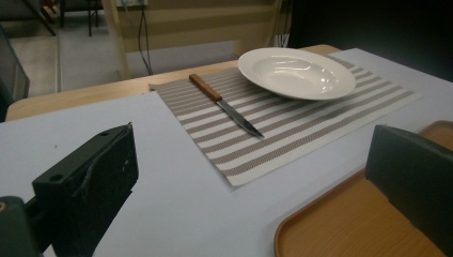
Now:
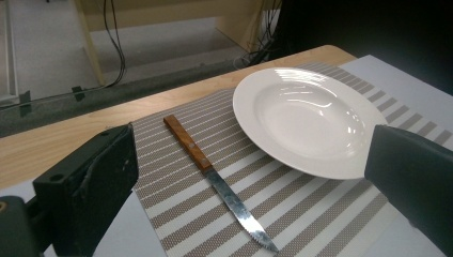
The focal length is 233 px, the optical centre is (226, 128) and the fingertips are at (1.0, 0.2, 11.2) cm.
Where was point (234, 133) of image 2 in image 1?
[241, 85]
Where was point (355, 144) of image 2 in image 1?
[327, 87]
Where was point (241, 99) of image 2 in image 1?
[244, 63]
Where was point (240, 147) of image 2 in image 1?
[245, 92]
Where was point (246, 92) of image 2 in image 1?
[248, 60]
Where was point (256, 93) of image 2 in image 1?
[256, 62]
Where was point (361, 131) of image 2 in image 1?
[332, 79]
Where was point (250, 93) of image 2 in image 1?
[251, 60]
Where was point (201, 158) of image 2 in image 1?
[215, 94]
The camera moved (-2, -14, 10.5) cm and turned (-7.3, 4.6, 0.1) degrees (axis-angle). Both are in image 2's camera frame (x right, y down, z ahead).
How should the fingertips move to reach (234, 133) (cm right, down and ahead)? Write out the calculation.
Same point in image 1: (241, 85)
Lens distortion: small
With the camera's turn undone = (241, 85) rotated by (7.3, -4.6, -0.1) degrees = (222, 53)
Parallax in y = 53 − 133 = -80 px
Pixels from centre = 53 − 128 = -75 px
Depth = (focal length × move down − pixels from centre × move ahead) ÷ parallax = (233 × (-14) − (-75) × 10.5) ÷ (-80) = (-3262 − (-787.5)) ÷ (-80) = -2474.5 ÷ (-80) = 30.9 cm
Right of the camera = (x − centre x) × depth ÷ focal length = (234 − 226) × 30.9 ÷ 233 = 1.1 cm
Down from the camera = (y − centre y) × depth ÷ focal length = (133 − 128) × 30.9 ÷ 233 = 0.7 cm
From the fingertips = (right, down, depth) − fingertips = (1.1, 0.7, 30.9) − (1.0, 0.2, 11.2) = (0.1, 0.5, 19.7) cm
Between the fingers? no
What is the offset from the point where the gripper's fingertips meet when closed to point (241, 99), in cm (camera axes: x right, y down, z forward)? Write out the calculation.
Same point in image 1: (244, 63)
Lens distortion: small
With the camera's turn undone = (244, 63) rotated by (7.3, -4.6, -0.1) degrees = (225, 30)
Parallax in y = 30 − 99 = -69 px
Pixels from centre = 30 − 128 = -98 px
Depth = (focal length × move down − pixels from centre × move ahead) ÷ parallax = (233 × (-14) − (-98) × 10.5) ÷ (-69) = (-3262 − (-1029)) ÷ (-69) = -2233 ÷ (-69) = 32.4 cm
Right of the camera = (x − centre x) × depth ÷ focal length = (241 − 226) × 32.4 ÷ 233 = 2.1 cm
Down from the camera = (y − centre y) × depth ÷ focal length = (99 − 128) × 32.4 ÷ 233 = -4.0 cm
From the fingertips = (right, down, depth) − fingertips = (2.1, -4.0, 32.4) − (1.0, 0.2, 11.2) = (1.1, -4.2, 21.2) cm
Between the fingers? no
